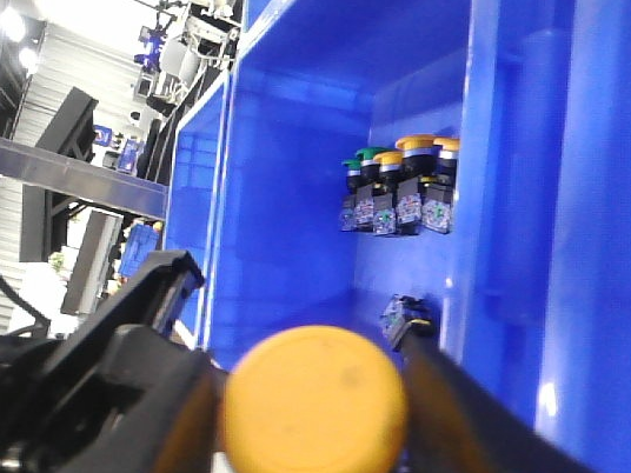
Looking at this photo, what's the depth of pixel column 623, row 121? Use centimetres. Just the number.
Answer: 14.8
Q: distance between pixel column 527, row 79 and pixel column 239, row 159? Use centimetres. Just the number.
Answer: 42.0
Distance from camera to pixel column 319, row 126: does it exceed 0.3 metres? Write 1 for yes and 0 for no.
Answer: 1
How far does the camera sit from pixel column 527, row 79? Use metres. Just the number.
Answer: 0.195
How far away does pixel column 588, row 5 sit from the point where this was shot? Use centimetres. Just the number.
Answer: 15.7
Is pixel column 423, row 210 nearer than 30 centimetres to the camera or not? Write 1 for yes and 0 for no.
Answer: 0
